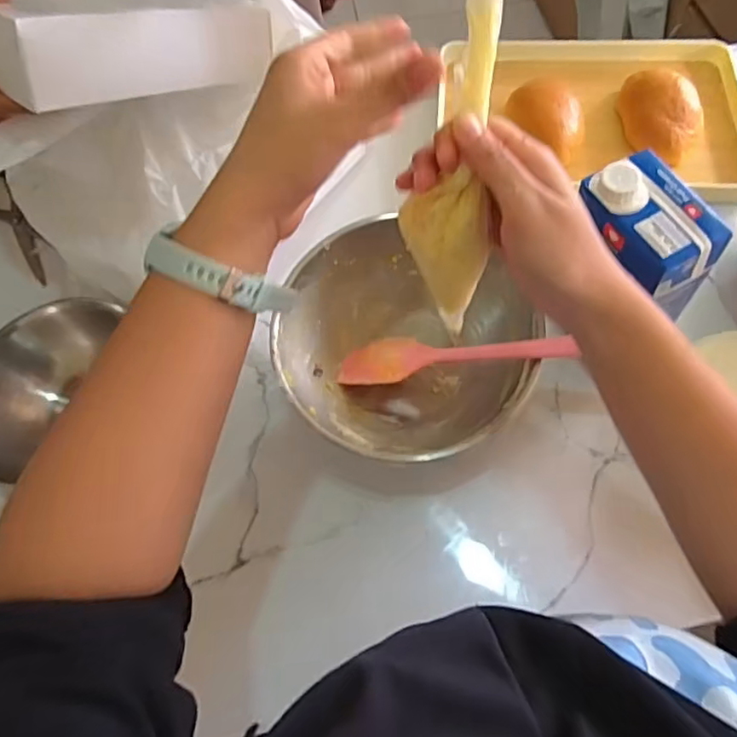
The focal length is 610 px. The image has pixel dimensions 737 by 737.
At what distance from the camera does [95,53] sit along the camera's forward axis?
38.9 cm

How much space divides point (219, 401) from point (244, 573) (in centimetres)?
25.4

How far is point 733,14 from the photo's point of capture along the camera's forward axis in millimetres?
953

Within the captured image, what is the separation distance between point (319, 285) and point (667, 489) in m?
0.335

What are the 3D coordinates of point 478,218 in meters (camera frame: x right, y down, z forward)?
(0.060, -0.083, 0.322)

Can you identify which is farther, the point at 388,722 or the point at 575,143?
the point at 575,143

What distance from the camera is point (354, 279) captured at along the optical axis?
576 mm

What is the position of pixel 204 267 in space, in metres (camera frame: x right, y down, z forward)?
(-0.074, -0.048, 0.288)

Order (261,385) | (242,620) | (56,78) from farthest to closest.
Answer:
(261,385)
(242,620)
(56,78)

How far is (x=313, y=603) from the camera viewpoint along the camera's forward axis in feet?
1.676

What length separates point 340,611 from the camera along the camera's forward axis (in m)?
0.505

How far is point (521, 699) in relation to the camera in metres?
0.228

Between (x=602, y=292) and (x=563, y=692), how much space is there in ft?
0.558

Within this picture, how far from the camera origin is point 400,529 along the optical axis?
0.526m

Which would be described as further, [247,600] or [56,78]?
[247,600]

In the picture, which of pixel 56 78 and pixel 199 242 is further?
pixel 56 78

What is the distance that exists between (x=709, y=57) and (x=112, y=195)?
26.55 inches

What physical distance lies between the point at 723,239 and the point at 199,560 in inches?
18.15

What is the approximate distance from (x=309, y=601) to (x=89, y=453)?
0.278 meters

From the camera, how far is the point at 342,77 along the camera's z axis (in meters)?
0.325

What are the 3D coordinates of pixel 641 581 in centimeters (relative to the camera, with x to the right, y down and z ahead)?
(21.1, 16.1, 47.3)

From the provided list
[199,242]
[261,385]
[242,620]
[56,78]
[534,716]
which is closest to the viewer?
[534,716]

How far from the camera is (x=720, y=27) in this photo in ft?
3.279
